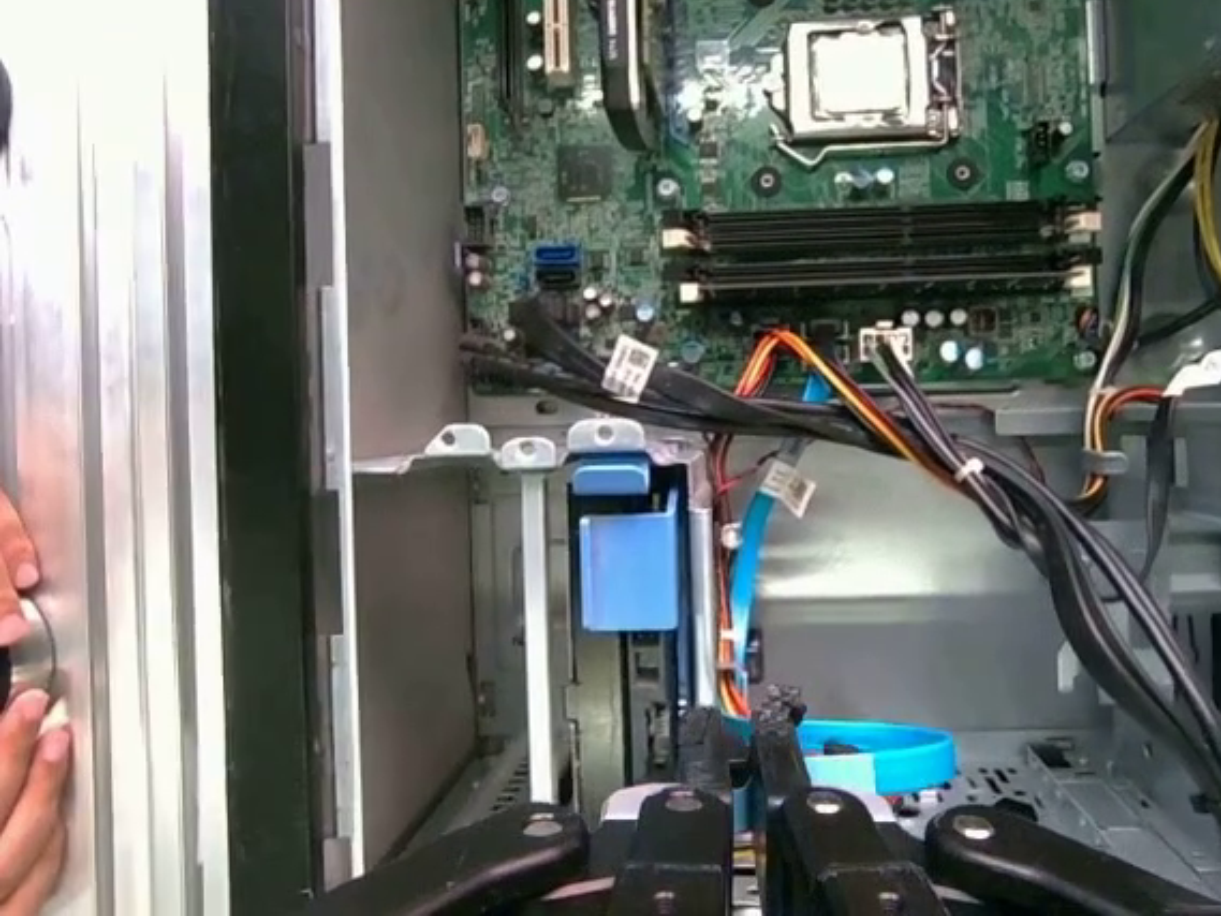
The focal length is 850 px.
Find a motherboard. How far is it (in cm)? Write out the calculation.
Position in the image: (760, 110)
Edges: (466, 137), (1093, 137)
Size in pixels = 1093 − 466 = 627 px
Actual size ≈ 24.2 cm
Distance from the camera = focal length × actual size / size in pixels = 850 × 24.2 / 627 = 32.8 cm
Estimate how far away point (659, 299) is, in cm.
33.0
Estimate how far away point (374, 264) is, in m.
0.245
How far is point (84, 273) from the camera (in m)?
0.366
